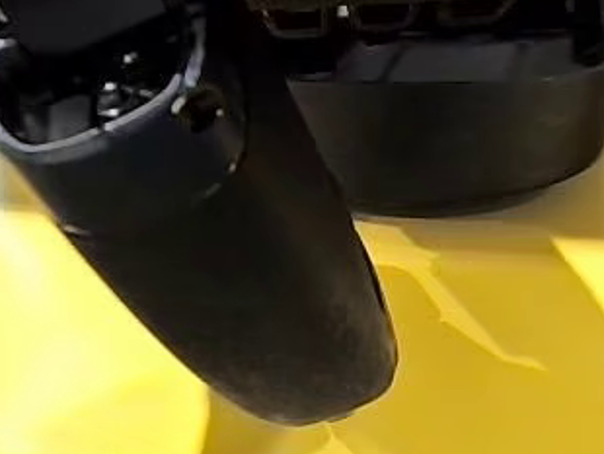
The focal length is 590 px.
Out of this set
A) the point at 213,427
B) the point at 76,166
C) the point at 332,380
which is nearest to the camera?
the point at 76,166

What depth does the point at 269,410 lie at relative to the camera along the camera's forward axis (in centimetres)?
7.8

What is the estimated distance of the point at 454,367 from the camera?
126 millimetres

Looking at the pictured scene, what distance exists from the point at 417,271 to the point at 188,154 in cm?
11.1

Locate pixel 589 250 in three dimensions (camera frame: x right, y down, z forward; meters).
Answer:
(0.075, 0.006, 0.154)

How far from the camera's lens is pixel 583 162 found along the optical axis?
18.0 cm

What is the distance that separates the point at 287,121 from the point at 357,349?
3.2 centimetres

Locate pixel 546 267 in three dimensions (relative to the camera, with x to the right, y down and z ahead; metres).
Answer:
(0.061, 0.010, 0.148)

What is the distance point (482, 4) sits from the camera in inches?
4.48

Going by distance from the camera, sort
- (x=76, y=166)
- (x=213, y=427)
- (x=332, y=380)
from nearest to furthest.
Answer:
(x=76, y=166) → (x=332, y=380) → (x=213, y=427)

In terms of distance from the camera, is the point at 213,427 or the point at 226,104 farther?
the point at 213,427

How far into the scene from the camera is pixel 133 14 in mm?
51

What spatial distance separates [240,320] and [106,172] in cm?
2.2

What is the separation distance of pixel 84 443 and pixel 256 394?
0.063 m

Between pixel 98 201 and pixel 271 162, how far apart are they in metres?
0.016

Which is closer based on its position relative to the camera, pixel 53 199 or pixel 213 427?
pixel 53 199

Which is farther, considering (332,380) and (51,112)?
(332,380)

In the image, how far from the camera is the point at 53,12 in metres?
0.052

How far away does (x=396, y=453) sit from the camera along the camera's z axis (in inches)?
4.34

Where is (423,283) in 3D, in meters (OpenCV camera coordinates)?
(0.030, 0.014, 0.148)

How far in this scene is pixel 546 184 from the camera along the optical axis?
7.01 inches

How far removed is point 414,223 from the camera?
0.585ft
